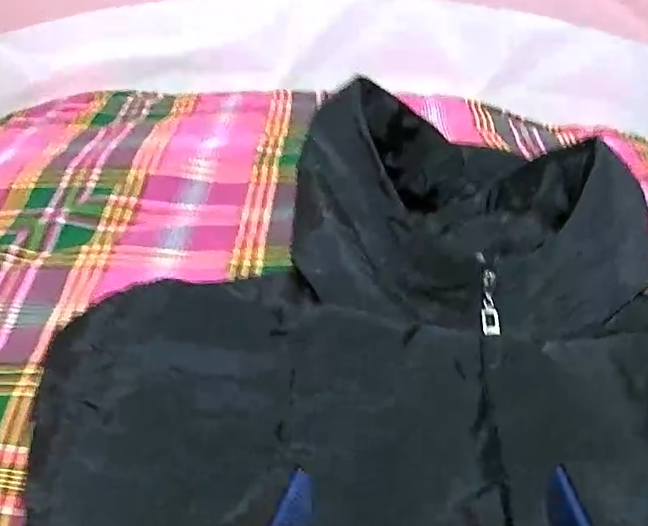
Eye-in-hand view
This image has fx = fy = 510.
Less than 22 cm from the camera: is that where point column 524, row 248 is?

Nope

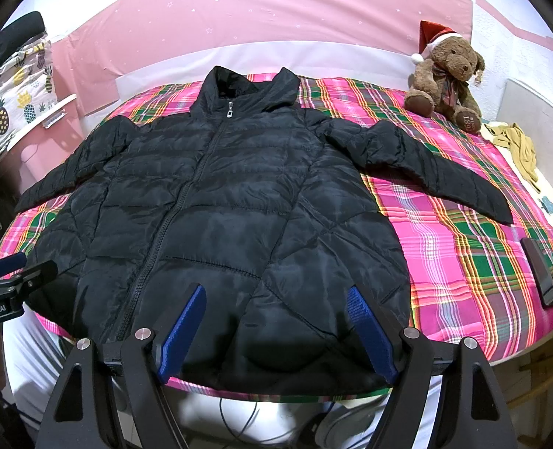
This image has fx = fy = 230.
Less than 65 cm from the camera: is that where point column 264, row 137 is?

Yep

